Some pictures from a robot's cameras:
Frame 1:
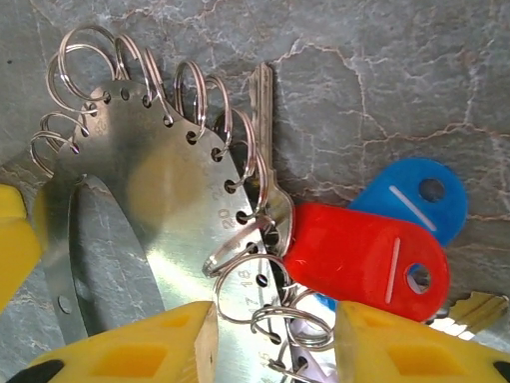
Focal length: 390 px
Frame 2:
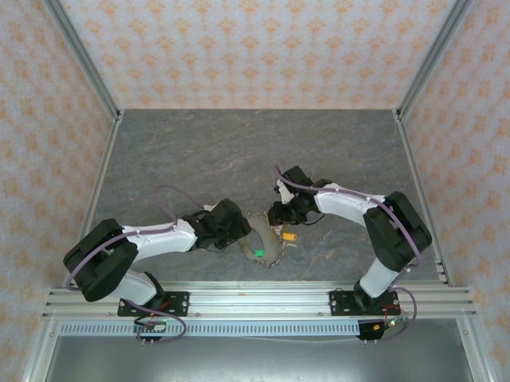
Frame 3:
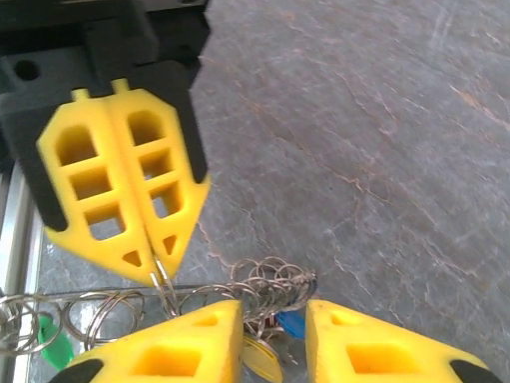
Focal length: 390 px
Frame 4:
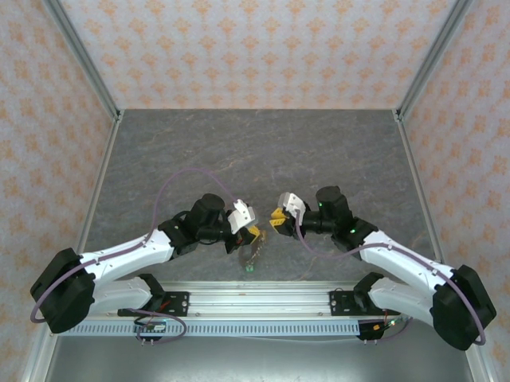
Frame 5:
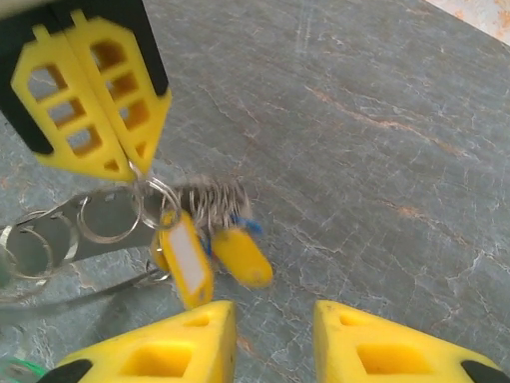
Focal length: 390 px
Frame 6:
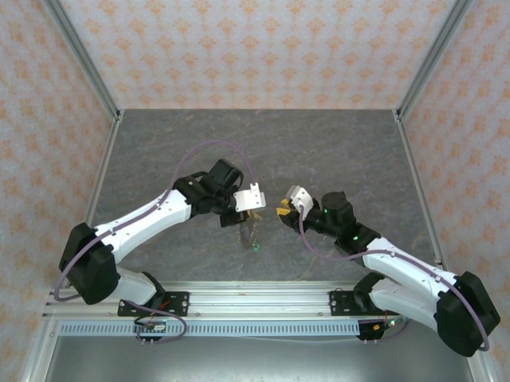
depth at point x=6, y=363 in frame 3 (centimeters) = 24.7
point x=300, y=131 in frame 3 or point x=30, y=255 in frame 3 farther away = point x=300, y=131 in frame 3
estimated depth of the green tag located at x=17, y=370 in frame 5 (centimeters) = 23.6
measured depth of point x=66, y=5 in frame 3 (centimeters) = 11.1
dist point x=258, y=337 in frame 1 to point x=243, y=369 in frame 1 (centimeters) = 1.7
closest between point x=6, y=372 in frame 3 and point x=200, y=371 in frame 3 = point x=200, y=371 in frame 3
